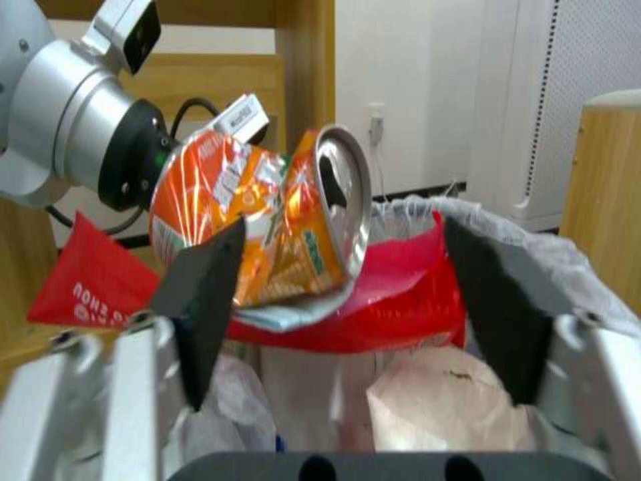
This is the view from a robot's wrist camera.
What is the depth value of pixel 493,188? Somewhere near 1.263m.
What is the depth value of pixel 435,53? Somewhere near 1.526m.
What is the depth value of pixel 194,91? Somewhere near 0.628m.
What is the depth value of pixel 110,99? Somewhere near 0.223m.
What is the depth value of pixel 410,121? Somewhere near 1.570m.
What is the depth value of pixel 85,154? Somewhere near 0.219m.
